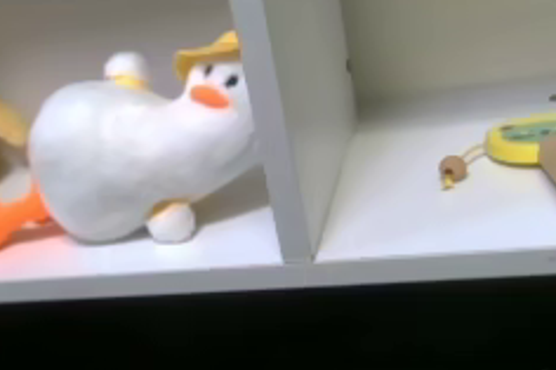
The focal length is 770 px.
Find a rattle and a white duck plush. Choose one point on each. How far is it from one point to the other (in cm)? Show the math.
Rattle: pixel (550, 142), depth ≈ 34.7 cm
White duck plush: pixel (137, 149), depth ≈ 34.4 cm
Difference across the image ≈ 18.5 cm
Depth difference = 34.7 - 34.4 = 0.3 cm
Straight-line distance = √(difference across the image² + depth difference²) = √(18.5² + 0.3²) = 18.5 cm
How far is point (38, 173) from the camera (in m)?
0.365
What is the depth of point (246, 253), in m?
0.337
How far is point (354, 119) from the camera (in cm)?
45.2
